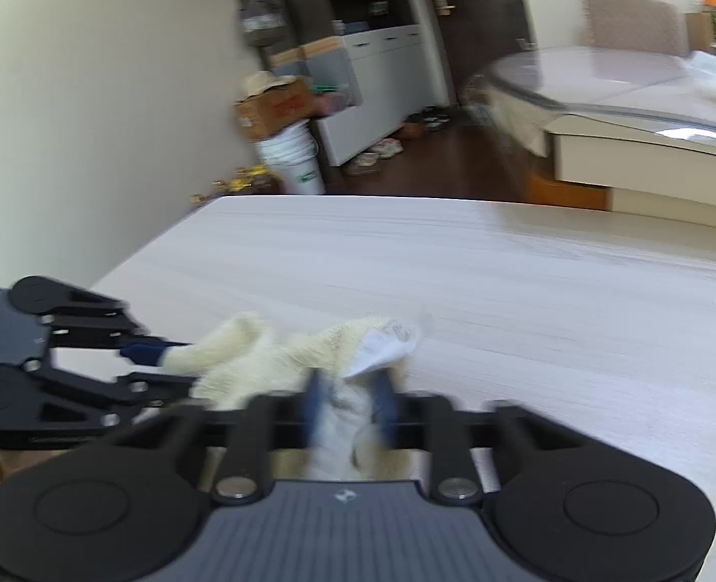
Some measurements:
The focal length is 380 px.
> camera to point <107, 235> distance pls
Reply in plain English.
That's 1.49 m.
> Which is closer: point <301, 307>, point <34, 193>? Reply in plain English.
That's point <301, 307>.
> For this image, is the camera closer to point <433, 150> or not, when compared with point <237, 29>? Reply YES or NO.
NO
> Ranking point <176, 39> and point <426, 378> by distance from the camera, which comes out farther? Reply in plain English.
Looks like point <176, 39>.
